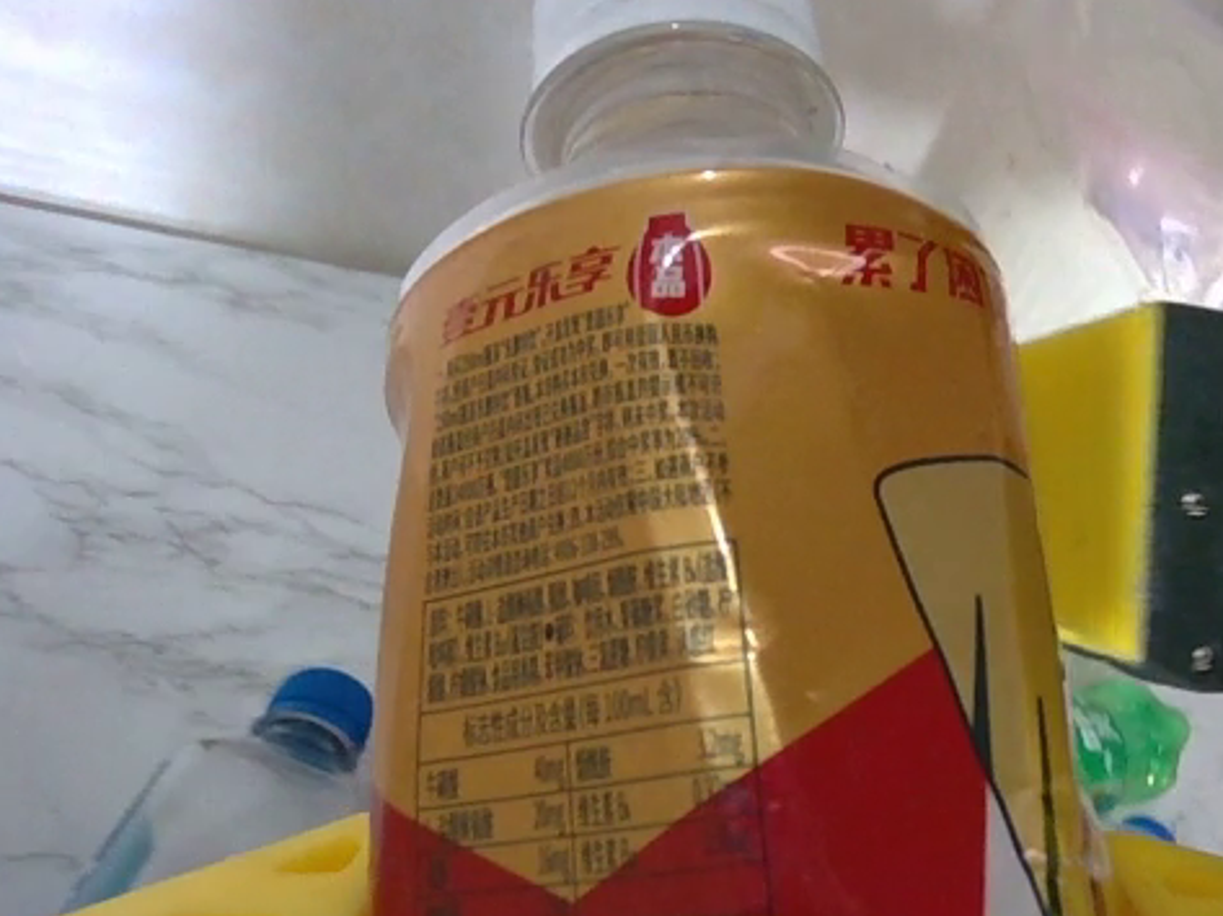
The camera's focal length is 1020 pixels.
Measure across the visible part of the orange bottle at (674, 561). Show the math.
Real size: about 4.8 cm
Opposite edges: (391, 561), (1040, 561)
Apparent size = 1040 - 391 = 649 px
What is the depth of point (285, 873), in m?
0.079
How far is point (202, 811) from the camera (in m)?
0.288
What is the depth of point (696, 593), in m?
0.064
